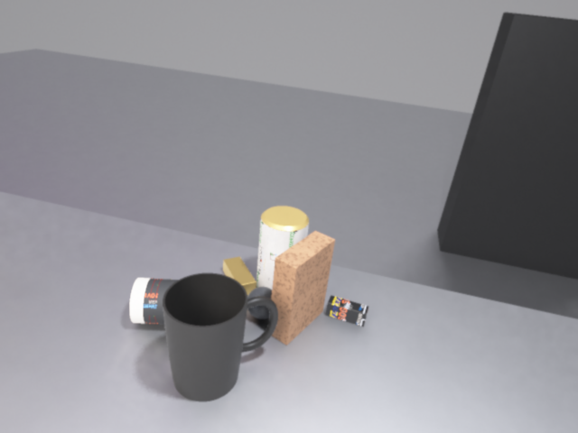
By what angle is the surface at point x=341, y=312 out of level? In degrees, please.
89
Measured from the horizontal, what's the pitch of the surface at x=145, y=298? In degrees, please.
43
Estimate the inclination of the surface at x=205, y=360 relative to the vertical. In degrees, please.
3
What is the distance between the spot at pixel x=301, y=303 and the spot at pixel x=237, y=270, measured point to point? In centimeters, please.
14.1
